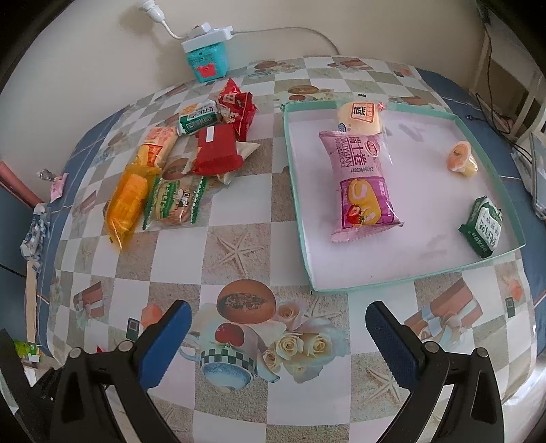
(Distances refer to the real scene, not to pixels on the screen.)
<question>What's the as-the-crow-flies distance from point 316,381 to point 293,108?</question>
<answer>304 mm</answer>
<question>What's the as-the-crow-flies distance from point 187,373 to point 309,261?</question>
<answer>157 mm</answer>
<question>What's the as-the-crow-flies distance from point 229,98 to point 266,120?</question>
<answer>71 mm</answer>
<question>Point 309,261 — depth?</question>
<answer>181 mm</answer>
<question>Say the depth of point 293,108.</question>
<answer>235 mm</answer>
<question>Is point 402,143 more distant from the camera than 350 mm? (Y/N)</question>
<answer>N</answer>
